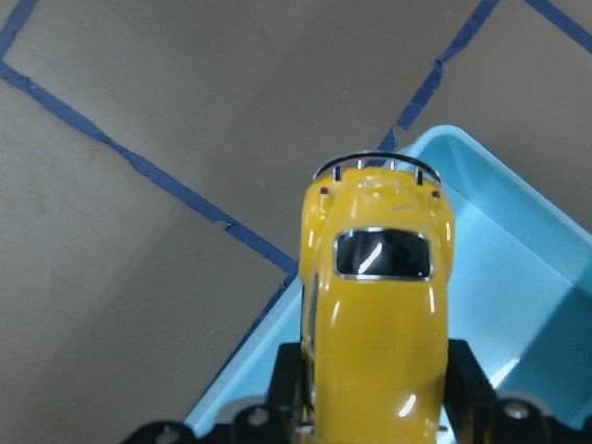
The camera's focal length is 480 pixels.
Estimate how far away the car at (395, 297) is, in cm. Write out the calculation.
Real size ≈ 4.4 cm
Edge pixels: (303, 297), (446, 298)
Apparent size = √((446 - 303)² + (298 - 297)²) = 143 px
Depth = focal length × real size / apparent size = 480 × 4.4 / 143 = 14.8 cm
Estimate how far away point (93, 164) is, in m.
0.314
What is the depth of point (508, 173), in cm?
23.3
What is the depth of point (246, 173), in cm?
32.0
